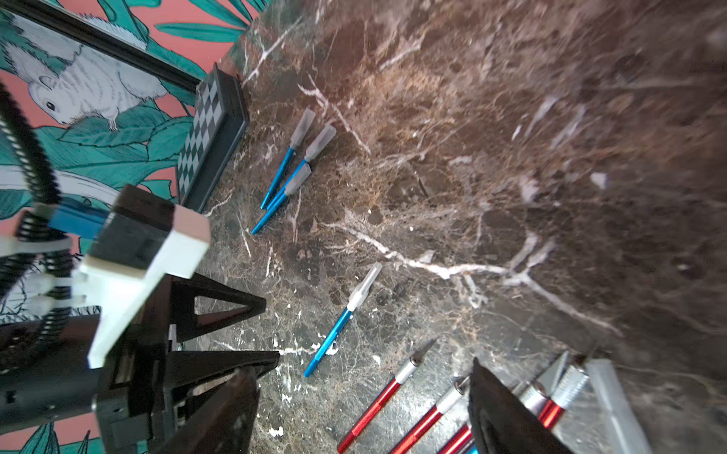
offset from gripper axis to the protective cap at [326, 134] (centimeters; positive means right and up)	-3.8, +5.4
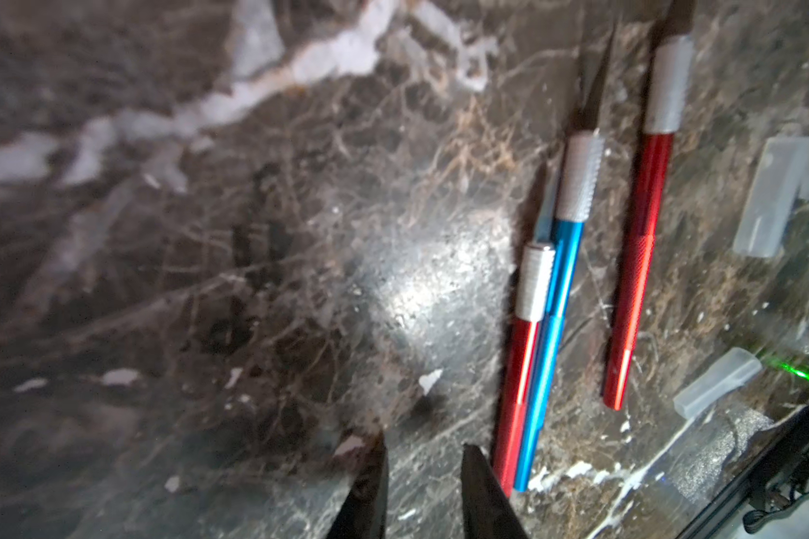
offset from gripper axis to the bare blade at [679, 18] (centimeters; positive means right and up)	+6.6, +10.7
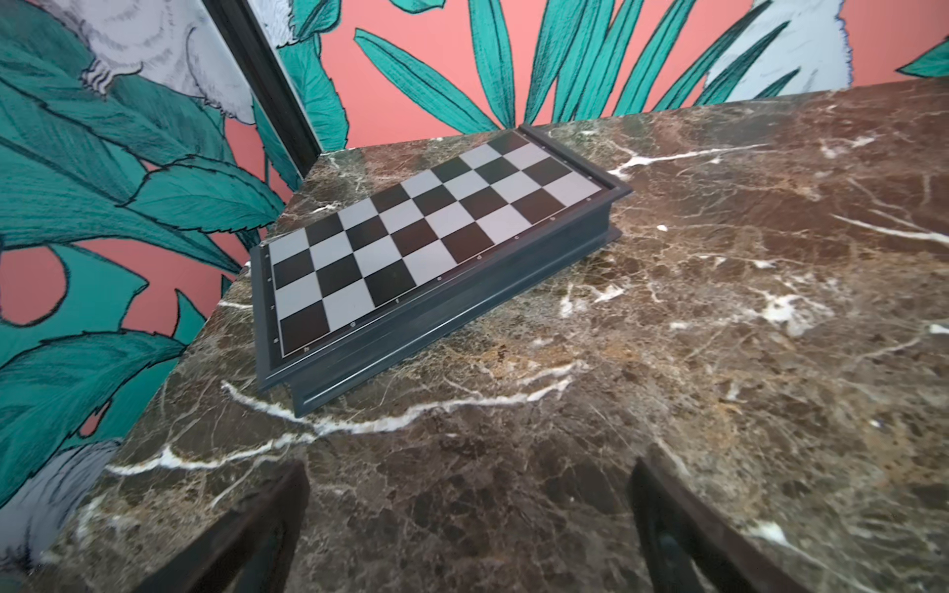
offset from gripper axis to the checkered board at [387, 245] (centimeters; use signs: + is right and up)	-5.5, +0.6
